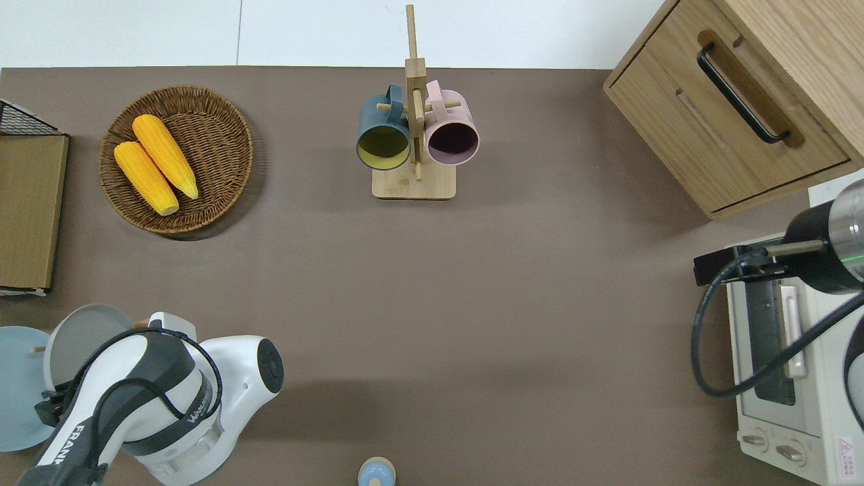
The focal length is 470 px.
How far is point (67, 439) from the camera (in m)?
0.399
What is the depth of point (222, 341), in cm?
57.9
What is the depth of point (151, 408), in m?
0.443
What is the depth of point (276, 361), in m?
0.589
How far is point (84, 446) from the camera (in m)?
0.390
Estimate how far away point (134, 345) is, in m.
0.459
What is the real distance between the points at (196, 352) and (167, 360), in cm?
11.9
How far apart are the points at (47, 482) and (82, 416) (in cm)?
5.8
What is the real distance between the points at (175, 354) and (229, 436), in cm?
12.0
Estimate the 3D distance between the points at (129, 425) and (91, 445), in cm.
3.5
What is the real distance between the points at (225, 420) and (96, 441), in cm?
13.5
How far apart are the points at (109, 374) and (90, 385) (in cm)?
2.0
